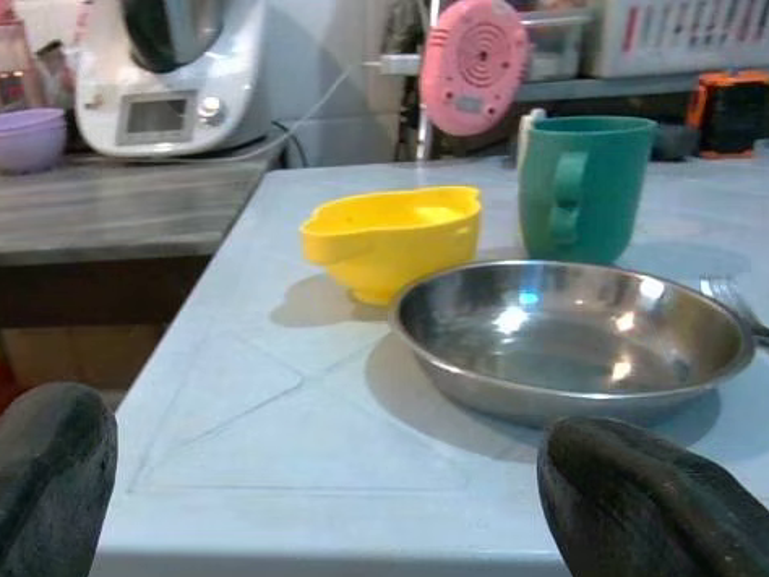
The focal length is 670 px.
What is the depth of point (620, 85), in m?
0.806
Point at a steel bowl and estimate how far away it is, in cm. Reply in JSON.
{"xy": [567, 337], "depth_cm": 35.1}
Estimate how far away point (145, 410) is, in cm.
32.5
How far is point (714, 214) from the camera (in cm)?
56.0
